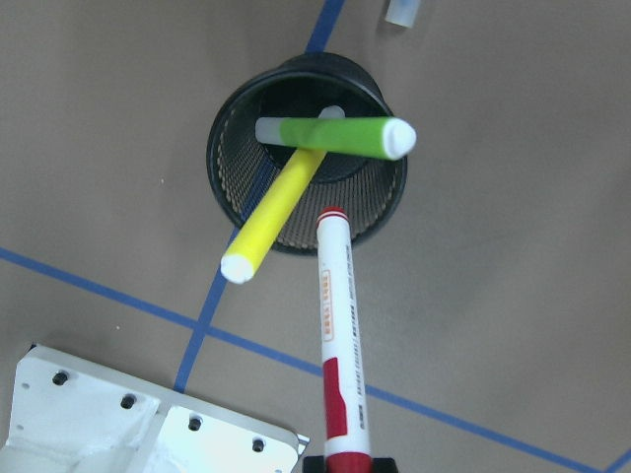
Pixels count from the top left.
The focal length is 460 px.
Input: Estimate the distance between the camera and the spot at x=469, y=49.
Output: From the lens, the spot at x=469, y=49 is about 25.7 centimetres away.
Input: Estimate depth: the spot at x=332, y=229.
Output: Looking through the camera, the spot at x=332, y=229 is about 19.0 centimetres away.
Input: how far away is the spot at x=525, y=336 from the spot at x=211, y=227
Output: The spot at x=211, y=227 and the spot at x=525, y=336 are 24.5 centimetres apart.
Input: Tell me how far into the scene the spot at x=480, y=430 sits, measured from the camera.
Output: The z-distance from the camera to the spot at x=480, y=430 is 39.0 centimetres.
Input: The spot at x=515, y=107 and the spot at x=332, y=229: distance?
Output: The vector from the spot at x=515, y=107 to the spot at x=332, y=229 has a length of 15.5 centimetres.
